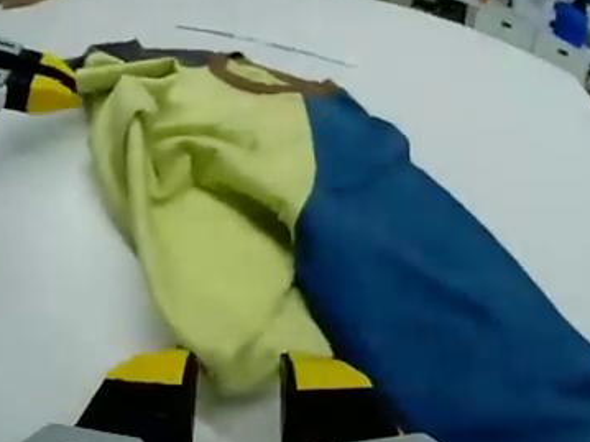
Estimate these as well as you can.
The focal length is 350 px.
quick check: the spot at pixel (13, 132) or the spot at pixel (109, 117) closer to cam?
the spot at pixel (109, 117)

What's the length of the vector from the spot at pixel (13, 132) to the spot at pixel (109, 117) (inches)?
approximately 5.6 inches

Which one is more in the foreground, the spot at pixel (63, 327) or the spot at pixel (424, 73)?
the spot at pixel (63, 327)

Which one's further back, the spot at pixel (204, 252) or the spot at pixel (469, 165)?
the spot at pixel (469, 165)

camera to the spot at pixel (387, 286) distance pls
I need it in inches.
approximately 6.2 inches

